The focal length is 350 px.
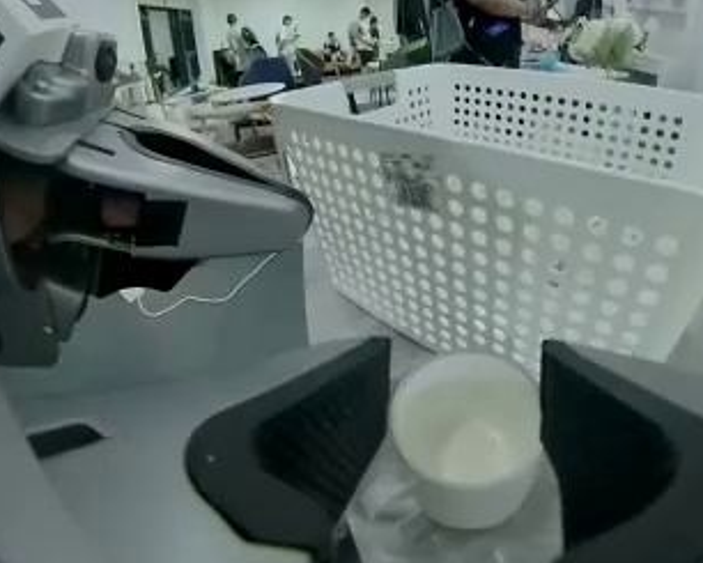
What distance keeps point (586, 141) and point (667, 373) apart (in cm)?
33.7

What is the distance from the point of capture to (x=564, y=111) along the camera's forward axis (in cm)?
29.1

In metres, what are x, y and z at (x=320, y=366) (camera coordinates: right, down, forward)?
(-0.008, 0.020, 0.088)

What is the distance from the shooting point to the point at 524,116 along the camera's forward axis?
0.329 m

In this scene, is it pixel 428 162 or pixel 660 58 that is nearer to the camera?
pixel 428 162

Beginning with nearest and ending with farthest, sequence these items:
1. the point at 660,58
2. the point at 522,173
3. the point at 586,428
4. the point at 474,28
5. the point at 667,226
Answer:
1. the point at 586,428
2. the point at 667,226
3. the point at 522,173
4. the point at 474,28
5. the point at 660,58

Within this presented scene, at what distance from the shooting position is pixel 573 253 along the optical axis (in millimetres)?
145

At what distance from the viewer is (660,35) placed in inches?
75.05

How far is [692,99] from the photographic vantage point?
18.4 centimetres

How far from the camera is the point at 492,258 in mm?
189

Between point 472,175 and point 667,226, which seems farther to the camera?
point 472,175

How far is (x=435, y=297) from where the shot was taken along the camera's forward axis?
261mm

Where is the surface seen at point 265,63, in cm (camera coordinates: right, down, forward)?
(-76.4, -160.6, 241.3)

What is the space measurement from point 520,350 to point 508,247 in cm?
8.9

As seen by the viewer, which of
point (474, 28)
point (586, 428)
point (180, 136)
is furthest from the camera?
point (474, 28)

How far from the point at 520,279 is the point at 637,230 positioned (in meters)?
0.077

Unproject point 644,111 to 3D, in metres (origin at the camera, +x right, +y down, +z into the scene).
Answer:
(0.279, -0.153, 0.226)

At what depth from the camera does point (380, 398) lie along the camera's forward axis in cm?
10.5

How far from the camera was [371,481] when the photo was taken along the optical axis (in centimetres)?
25.4

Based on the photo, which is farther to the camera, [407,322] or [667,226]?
[407,322]

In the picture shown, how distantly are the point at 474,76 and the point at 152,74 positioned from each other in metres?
4.527

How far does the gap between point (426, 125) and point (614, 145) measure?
237mm

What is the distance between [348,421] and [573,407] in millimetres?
56
